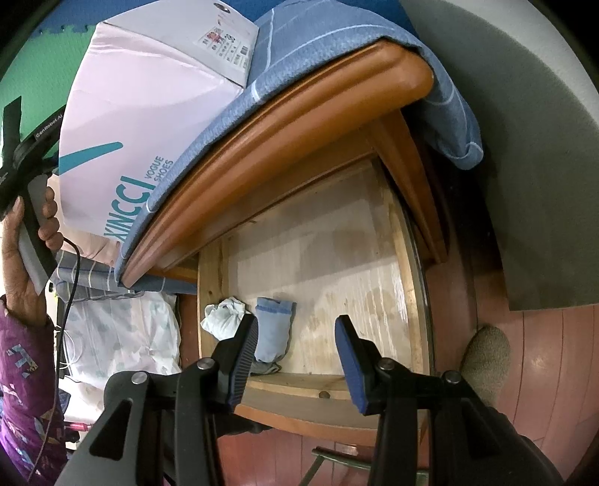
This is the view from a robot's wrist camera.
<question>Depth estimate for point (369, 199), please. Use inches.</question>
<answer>It's 11.5 in away.</answer>
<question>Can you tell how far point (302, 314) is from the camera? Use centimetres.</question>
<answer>That's 32.5 cm.</answer>
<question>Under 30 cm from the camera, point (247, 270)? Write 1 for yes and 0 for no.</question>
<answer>0</answer>
